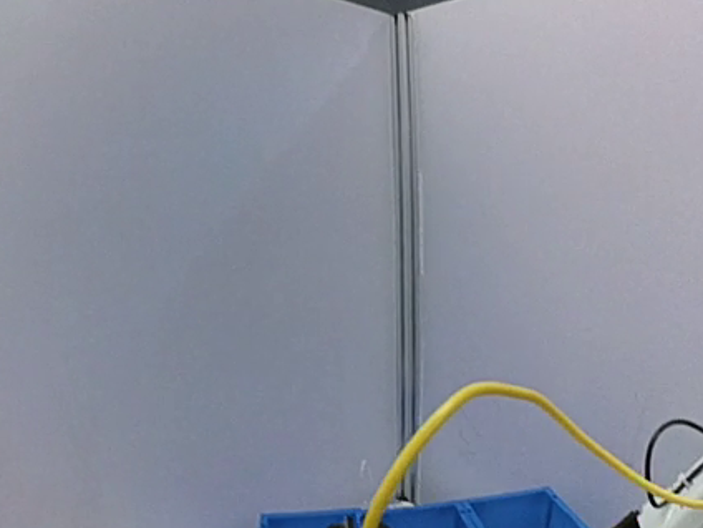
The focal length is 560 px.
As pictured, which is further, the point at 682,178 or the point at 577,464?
the point at 577,464

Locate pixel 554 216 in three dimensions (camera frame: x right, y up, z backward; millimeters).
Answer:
(313, 72, -823)

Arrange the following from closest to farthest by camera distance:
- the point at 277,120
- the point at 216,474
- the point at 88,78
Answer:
the point at 88,78 < the point at 216,474 < the point at 277,120

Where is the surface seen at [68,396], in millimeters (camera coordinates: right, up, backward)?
(-362, -170, -643)

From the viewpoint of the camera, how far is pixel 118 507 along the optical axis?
685 mm

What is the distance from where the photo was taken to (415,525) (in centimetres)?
79.0

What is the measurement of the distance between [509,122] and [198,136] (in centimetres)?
49.0

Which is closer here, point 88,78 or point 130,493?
point 88,78

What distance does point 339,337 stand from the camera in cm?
95.0

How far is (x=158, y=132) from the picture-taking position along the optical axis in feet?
2.354

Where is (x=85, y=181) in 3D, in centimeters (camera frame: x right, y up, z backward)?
(-33.8, 10.3, -65.3)

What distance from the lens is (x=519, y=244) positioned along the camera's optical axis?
0.876m

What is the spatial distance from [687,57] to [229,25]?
2.177ft

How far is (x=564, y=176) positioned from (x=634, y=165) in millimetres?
116

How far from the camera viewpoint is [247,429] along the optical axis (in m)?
0.831

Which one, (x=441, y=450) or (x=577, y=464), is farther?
(x=441, y=450)

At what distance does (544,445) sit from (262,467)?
1.515ft

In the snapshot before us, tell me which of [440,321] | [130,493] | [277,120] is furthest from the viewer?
[440,321]

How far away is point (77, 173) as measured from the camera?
2.112 feet

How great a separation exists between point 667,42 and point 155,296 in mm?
793

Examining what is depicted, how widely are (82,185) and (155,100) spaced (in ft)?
0.509

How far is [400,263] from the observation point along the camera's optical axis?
1.043 meters

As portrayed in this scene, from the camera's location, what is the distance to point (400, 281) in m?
1.046
